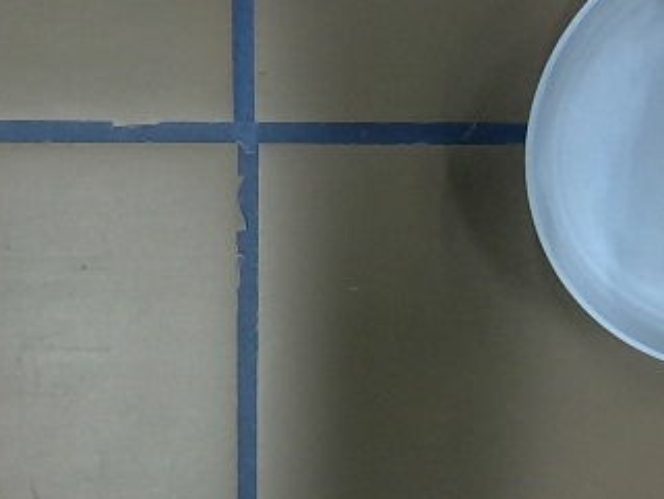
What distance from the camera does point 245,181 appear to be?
45.4 cm

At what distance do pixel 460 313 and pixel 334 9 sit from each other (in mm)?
156

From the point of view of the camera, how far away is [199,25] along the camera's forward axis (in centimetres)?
44.2

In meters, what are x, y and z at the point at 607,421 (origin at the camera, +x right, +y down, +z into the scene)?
(0.134, 0.084, 0.479)

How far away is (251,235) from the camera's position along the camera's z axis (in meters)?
0.458

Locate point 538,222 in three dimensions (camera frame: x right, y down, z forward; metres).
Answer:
(0.092, -0.012, 0.434)

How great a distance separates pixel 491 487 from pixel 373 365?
0.085m

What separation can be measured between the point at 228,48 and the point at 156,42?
1.34 inches

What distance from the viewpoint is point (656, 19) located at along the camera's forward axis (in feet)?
1.452

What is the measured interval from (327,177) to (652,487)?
222 millimetres

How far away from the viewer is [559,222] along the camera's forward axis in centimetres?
44.6

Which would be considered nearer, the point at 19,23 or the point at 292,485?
the point at 19,23

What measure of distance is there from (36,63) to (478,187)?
21.7cm

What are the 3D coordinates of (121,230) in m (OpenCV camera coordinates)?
(-0.101, -0.009, 0.456)

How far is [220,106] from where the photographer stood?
448mm

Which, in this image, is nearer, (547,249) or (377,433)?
(547,249)

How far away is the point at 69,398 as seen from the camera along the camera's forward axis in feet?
1.534

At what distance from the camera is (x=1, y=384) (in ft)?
1.527

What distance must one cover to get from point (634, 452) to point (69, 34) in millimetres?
339

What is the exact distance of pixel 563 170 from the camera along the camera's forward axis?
0.447 m
